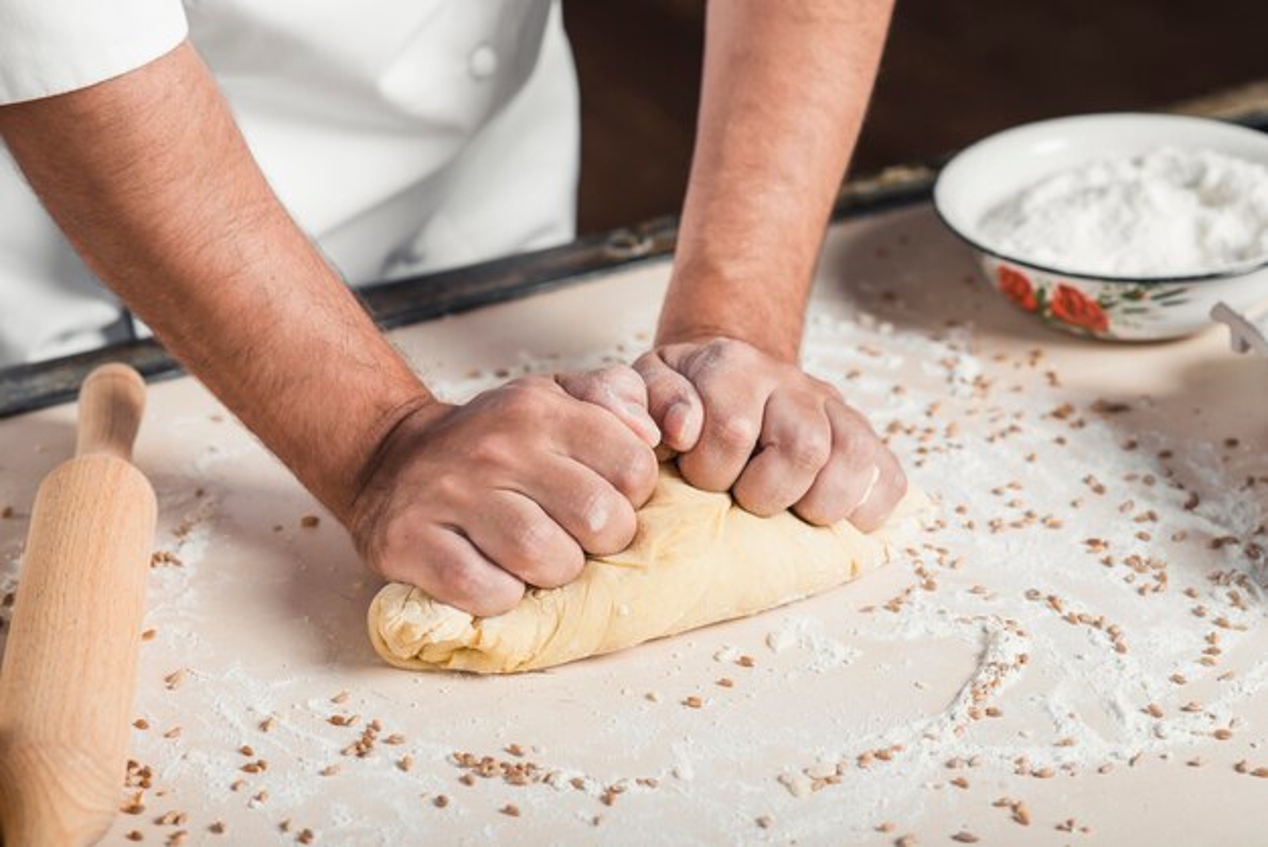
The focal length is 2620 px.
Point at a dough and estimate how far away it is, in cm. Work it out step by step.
Position in the image: (637, 586)
Opposite edges: (381, 651), (920, 501)
Size in the image = √((920 − 381)² + (651 − 501)²) = 559 px
Physical size ≈ 28.3 cm
Depth = focal length × physical size ÷ size in the image = 2620 × 28.3 ÷ 559 = 132.6 cm
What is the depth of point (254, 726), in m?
1.28
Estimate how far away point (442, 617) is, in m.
1.30
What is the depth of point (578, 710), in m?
1.29
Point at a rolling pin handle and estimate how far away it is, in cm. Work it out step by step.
Position in the image: (110, 410)
Opposite edges: (100, 452), (120, 365)
Size in the image = √((120 − 100)² + (452 − 365)²) = 89 px
Physical size ≈ 4.9 cm
Depth = focal length × physical size ÷ size in the image = 2620 × 4.9 ÷ 89 = 144.2 cm
